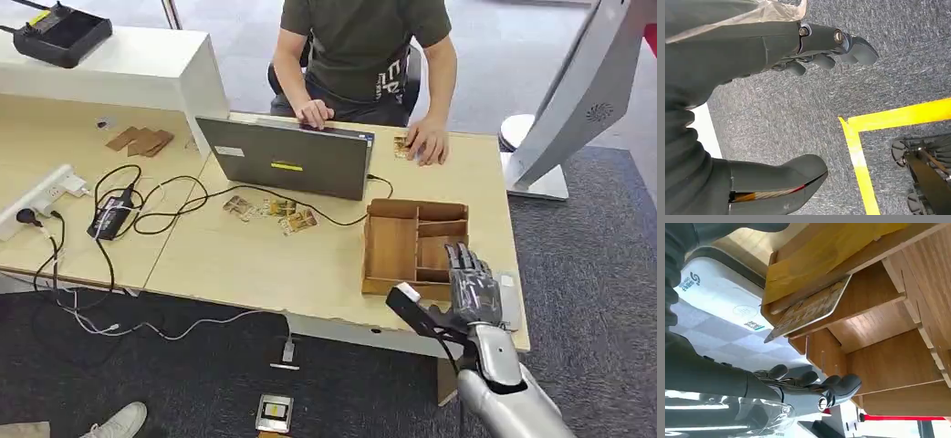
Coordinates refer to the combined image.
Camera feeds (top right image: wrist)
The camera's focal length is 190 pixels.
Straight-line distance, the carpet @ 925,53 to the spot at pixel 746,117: 104.8 cm.
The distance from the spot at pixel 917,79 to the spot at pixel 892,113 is 13.7 cm.
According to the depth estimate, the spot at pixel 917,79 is 55.9 cm from the camera.
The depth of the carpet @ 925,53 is 53.4 cm.
